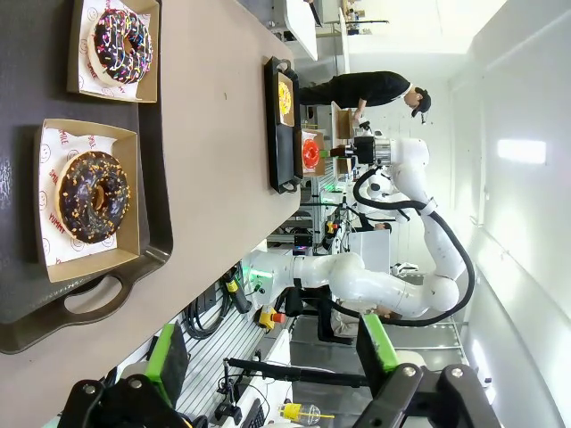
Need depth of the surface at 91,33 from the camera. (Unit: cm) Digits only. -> 25.7
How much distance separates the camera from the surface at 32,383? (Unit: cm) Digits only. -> 22.2
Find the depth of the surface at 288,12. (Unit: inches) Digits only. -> 46.6
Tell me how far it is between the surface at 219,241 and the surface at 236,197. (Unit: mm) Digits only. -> 120
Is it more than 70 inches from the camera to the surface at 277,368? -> no
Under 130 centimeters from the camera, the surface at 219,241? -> yes
